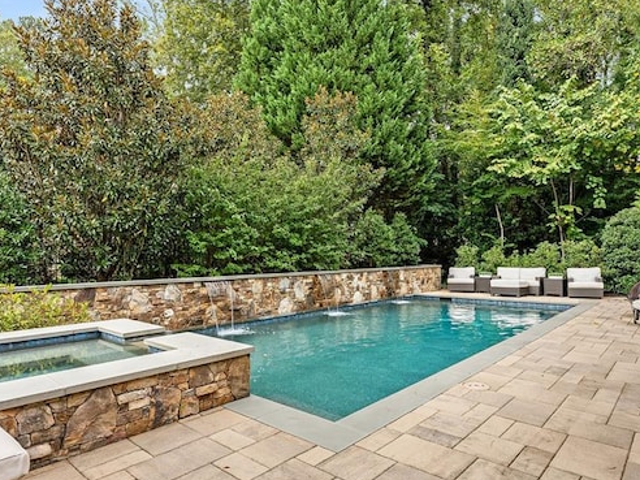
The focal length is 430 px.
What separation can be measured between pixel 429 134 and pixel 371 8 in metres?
5.06

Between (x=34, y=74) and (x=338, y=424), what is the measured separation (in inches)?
286

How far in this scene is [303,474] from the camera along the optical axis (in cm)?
239

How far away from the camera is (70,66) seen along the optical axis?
709 centimetres

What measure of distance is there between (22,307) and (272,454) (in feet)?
14.3

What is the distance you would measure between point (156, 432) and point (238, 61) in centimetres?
1555

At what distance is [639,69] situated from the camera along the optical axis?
12482 mm

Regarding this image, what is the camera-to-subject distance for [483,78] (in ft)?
54.8

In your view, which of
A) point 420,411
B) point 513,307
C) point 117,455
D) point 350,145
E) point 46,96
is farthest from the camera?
point 350,145

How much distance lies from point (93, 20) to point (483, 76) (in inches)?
555

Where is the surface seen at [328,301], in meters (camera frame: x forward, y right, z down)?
(9.95, 0.22, 1.43)

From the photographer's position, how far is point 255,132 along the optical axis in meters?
11.6

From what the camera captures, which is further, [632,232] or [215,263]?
[632,232]

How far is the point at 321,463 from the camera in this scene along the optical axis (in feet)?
8.21

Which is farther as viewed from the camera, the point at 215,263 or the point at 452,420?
the point at 215,263

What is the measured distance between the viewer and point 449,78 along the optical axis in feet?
53.6

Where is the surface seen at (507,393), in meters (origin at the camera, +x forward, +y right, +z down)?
(3.57, 1.64, 1.34)

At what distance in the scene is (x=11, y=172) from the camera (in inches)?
267

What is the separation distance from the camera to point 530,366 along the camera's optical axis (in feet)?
14.4

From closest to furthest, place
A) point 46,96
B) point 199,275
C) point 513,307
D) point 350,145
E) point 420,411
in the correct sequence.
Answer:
point 420,411
point 46,96
point 199,275
point 513,307
point 350,145

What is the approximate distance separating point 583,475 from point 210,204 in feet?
23.2

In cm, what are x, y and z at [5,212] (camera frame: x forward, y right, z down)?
(643, -438, -37)

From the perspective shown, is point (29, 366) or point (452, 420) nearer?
point (452, 420)
